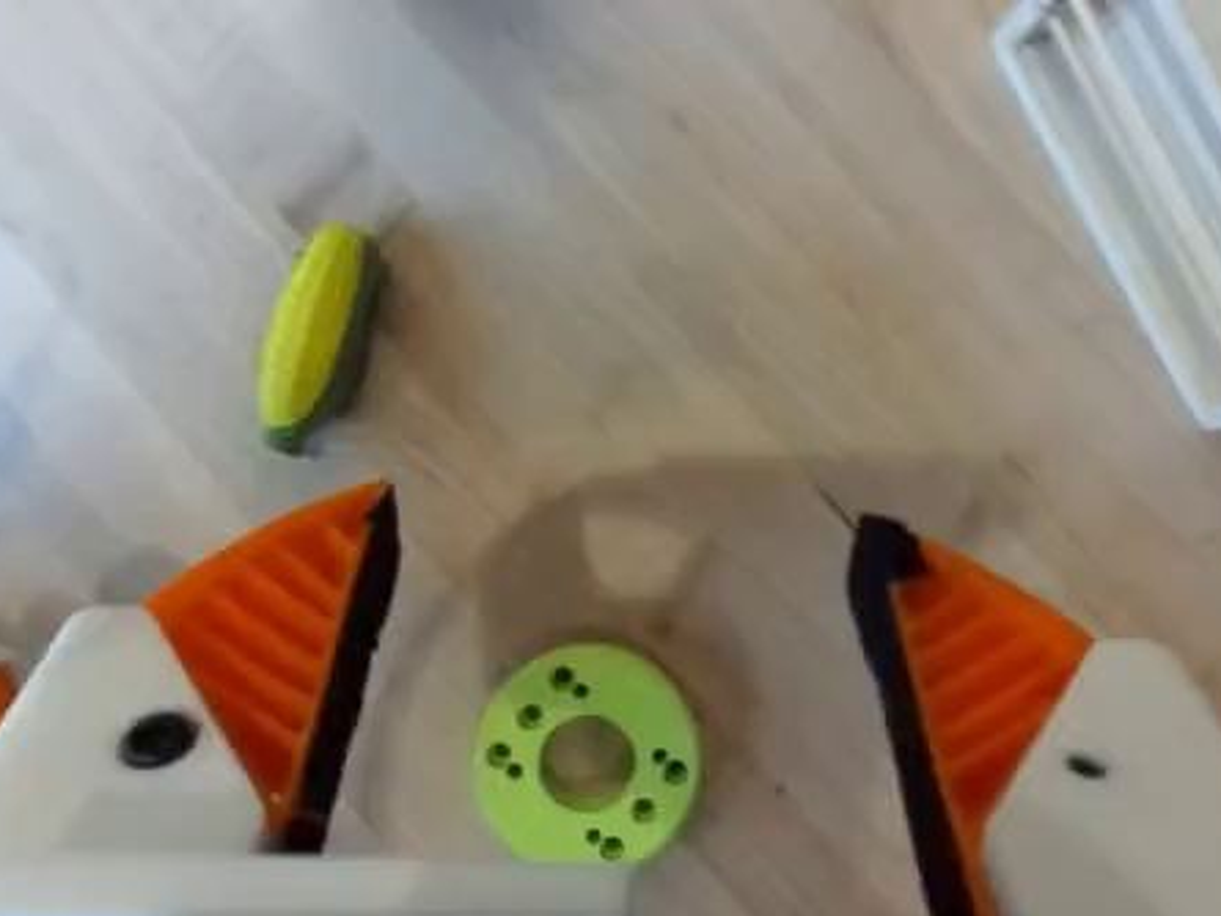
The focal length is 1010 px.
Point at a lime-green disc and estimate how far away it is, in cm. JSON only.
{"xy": [589, 678], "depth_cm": 39.1}
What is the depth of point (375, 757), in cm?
41.1
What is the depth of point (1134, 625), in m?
0.403
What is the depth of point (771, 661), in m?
0.407
